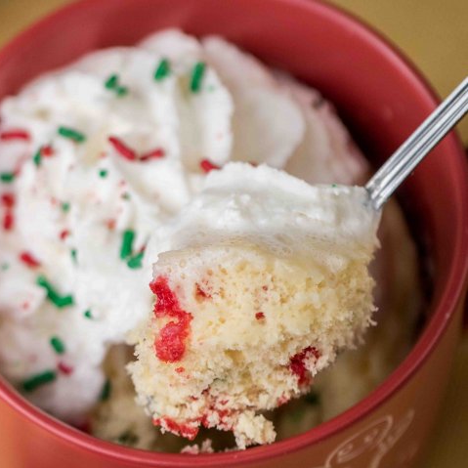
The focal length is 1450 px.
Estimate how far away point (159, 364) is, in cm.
22.0
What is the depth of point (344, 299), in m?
0.220
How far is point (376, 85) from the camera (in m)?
0.272
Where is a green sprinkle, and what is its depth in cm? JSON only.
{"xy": [55, 294], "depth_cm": 25.9}
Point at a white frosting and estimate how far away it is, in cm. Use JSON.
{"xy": [113, 197], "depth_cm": 26.3}
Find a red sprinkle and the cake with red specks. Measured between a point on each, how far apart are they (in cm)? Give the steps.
Red sprinkle: pixel (173, 328), depth: about 21.6 cm
Cake with red specks: pixel (252, 300), depth: about 21.5 cm
Gap across the image: about 1.3 cm
Depth gap = 21.6 - 21.5 = 0.1 cm
Distance = sqrt(gap across the image^2 + depth gap^2) = sqrt(1.3^2 + 0.1^2) = 1.3 cm
